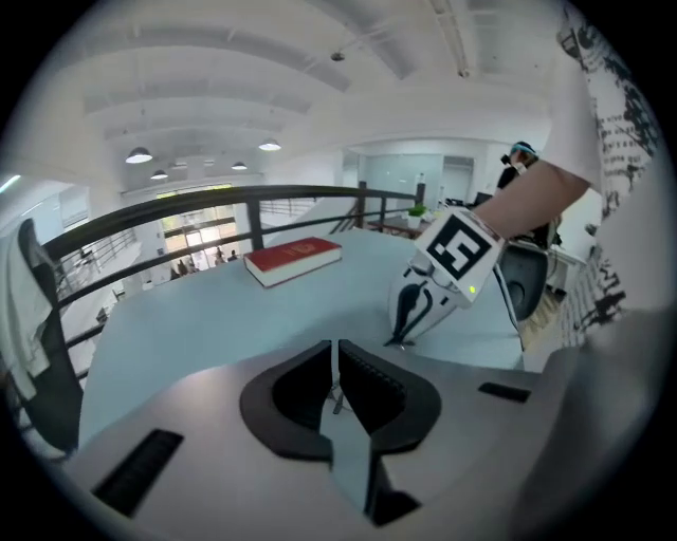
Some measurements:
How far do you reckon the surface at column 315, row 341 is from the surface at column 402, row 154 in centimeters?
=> 520.8 cm or so.
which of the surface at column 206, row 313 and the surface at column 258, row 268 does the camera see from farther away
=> The surface at column 258, row 268 is farther.
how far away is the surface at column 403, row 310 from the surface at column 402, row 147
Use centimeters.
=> They're about 475.7 cm apart.
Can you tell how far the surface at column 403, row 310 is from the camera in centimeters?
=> That's 22.2 cm.
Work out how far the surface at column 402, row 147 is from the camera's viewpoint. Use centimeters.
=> Roughly 337.2 cm from the viewpoint.
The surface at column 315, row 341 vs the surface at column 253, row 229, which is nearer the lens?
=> Going with the surface at column 315, row 341.
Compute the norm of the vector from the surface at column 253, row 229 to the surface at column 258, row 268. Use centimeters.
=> Just about 45.7 cm.
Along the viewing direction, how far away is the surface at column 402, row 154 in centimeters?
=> Roughly 376.9 cm from the viewpoint.
